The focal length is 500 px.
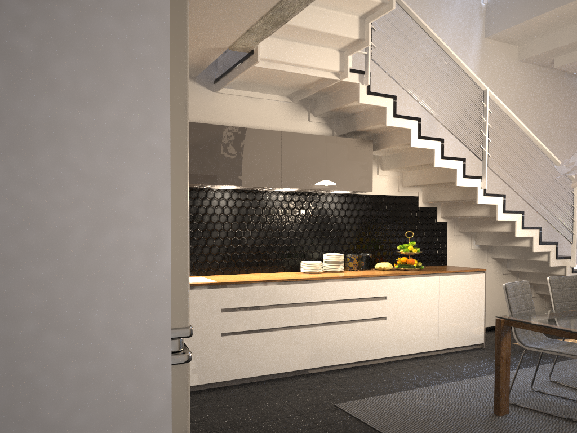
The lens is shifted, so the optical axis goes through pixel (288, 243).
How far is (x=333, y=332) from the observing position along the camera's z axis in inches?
184

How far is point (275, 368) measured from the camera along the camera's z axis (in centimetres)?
440

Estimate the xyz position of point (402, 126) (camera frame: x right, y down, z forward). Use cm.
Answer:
(105, -108, 460)

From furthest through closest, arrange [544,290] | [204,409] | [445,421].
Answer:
[544,290] > [204,409] > [445,421]

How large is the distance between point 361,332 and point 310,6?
9.49 ft

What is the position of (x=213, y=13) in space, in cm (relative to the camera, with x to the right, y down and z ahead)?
(-48, -149, 323)

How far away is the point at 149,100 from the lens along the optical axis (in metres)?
0.47

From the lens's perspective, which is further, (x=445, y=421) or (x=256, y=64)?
(x=256, y=64)

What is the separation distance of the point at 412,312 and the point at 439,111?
1.99 meters

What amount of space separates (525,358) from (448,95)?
2.79 metres

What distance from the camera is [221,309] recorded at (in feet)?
13.7

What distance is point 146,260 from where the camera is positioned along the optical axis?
48 cm

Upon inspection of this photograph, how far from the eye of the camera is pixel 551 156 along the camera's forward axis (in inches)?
217

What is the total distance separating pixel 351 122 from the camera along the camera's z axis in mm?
5100

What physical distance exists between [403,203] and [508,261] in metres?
1.89

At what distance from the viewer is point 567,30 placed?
235 inches

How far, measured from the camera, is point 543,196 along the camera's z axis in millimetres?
5466

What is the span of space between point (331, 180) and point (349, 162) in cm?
29

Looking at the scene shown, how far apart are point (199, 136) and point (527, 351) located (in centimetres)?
413

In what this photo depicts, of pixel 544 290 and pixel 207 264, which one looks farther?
pixel 544 290

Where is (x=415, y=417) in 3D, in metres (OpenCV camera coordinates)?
(0.90, 1.23, 3.53)

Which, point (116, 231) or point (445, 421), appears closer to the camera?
point (116, 231)

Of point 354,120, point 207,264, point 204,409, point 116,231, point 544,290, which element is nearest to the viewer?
point 116,231
